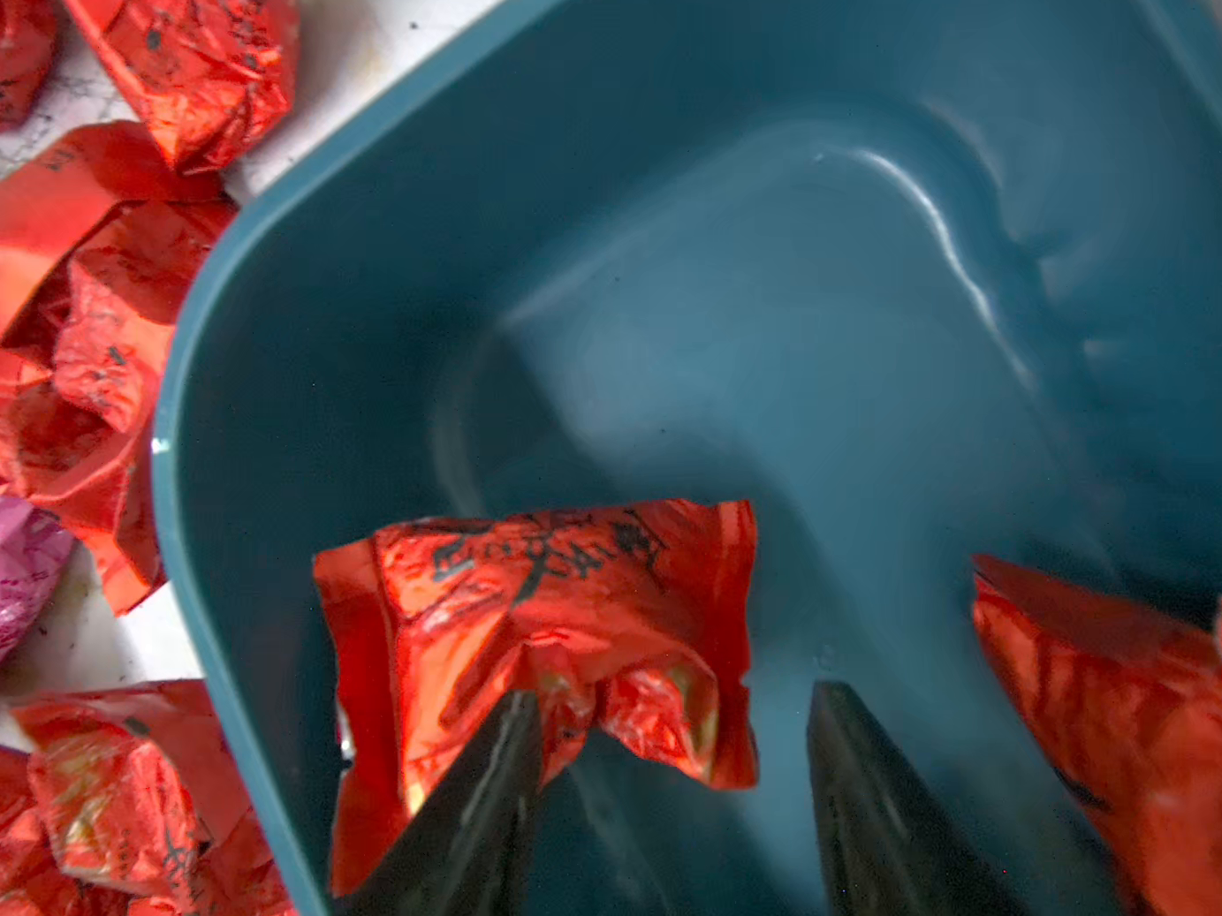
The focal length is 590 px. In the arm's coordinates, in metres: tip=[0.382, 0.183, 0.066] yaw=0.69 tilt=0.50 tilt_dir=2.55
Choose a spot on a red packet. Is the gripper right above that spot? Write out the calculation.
Red packet: pixel (555, 624)
Going straight down, the gripper lands at: (681, 683)
Gap right in the image ≈ -0.022 m
Gap up in the image ≈ 0.011 m
Image right, in the arm's axes = (cos(yaw), sin(yaw)) = (cos(0.69), sin(0.69)) = (0.771, 0.637)
Image up, in the arm's axes = (-sin(yaw), cos(yaw)) = (-0.637, 0.771)
Move = gap right · image right + gap up · image up = -0.022 · (0.771, 0.637) + 0.011 · (-0.637, 0.771) = (-0.024, -0.006) m
New position = tip + move = (0.382, 0.183) + (-0.024, -0.006) = (0.358, 0.177) m
Distance to move = √((-0.024)² + (-0.006)²) = 0.025 m
Lined up (within 0.02 m)? 0.025 ≥ 0.02, so no
